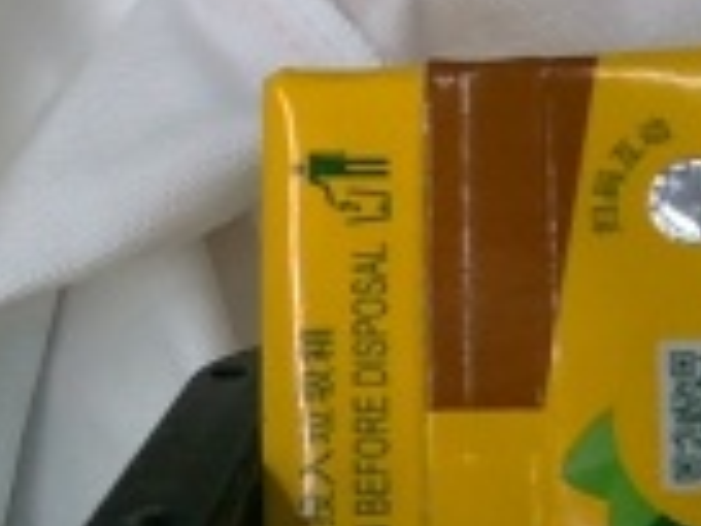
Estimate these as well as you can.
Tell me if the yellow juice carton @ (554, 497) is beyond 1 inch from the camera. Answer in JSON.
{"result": true}

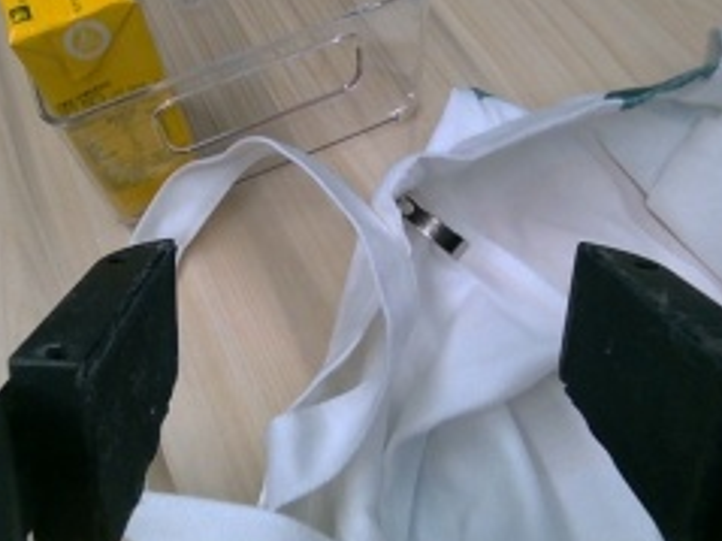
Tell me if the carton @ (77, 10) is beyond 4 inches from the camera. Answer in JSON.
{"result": true}

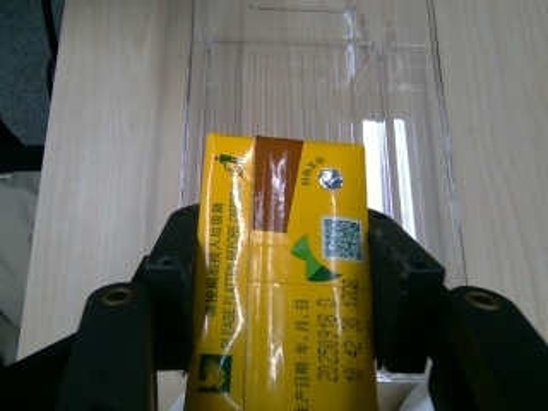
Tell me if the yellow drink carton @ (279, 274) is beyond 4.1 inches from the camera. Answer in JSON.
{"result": false}

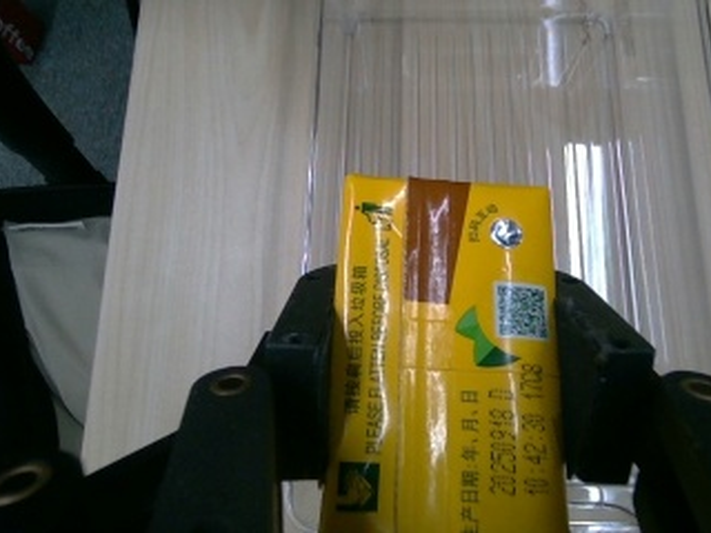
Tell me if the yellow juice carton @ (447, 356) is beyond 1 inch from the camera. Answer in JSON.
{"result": true}

